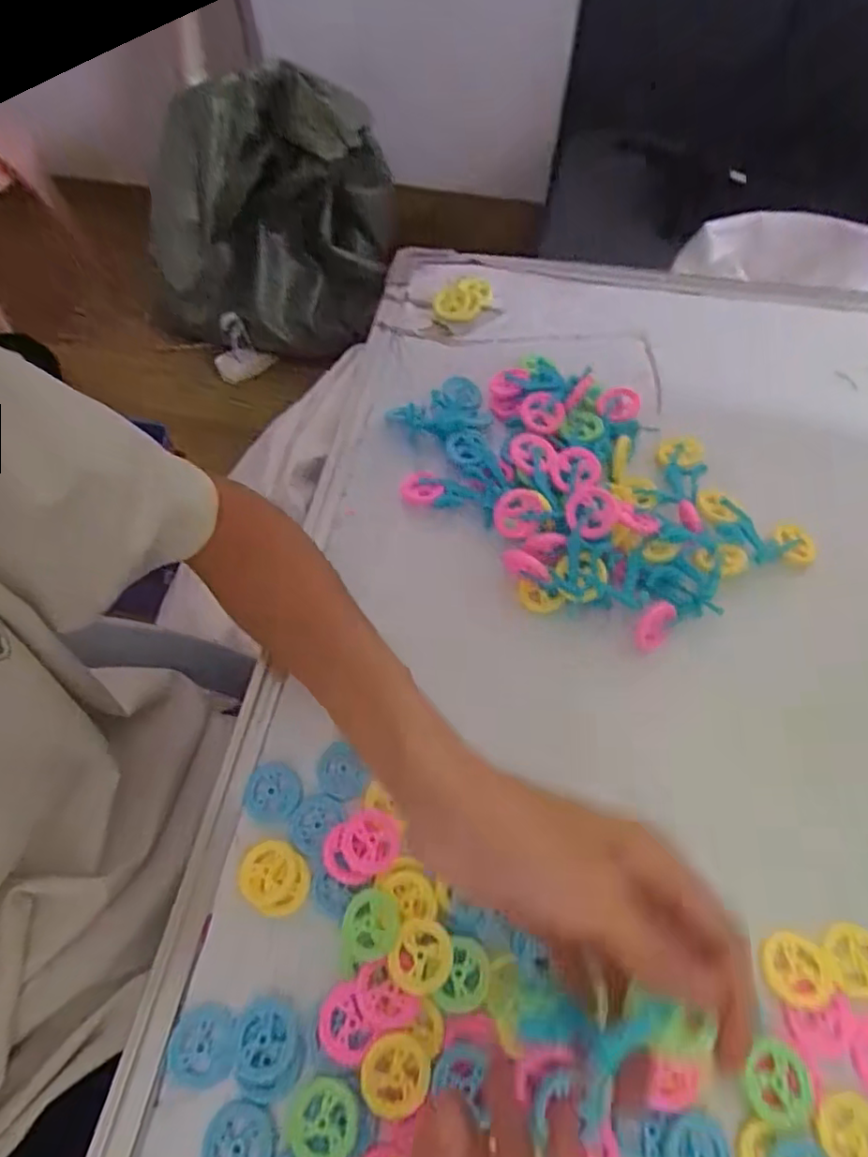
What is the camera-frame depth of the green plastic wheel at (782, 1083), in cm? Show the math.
Edges: (777, 1038), (778, 1130)
Actual size across the view ≈ 3.9 cm
Size in the image = sqrt((778 - 777)^2 + (1130 - 1038)^2) = 92 px
Focal length ≈ 620 px
Depth = focal length * actual size / size in the image = 620 * 3.9 / 92 = 26.3 cm
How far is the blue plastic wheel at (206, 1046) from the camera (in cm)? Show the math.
Edges: (204, 1003), (204, 1089)
Actual size across the view ≈ 3.9 cm
Size in the image = 1089 - 1003 = 86 px
Depth = focal length * actual size / size in the image = 620 * 3.9 / 86 = 28.1 cm
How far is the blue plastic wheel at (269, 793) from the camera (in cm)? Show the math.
Edges: (273, 761), (273, 826)
Actual size across the view ≈ 3.5 cm
Size in the image = 826 - 761 = 65 px
Depth = focal length * actual size / size in the image = 620 * 3.5 / 65 = 33.4 cm
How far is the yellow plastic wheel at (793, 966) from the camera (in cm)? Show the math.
Edges: (798, 934), (798, 1009)
Actual size across the view ≈ 3.5 cm
Size in the image = 1009 - 934 = 75 px
Depth = focal length * actual size / size in the image = 620 * 3.5 / 75 = 28.9 cm
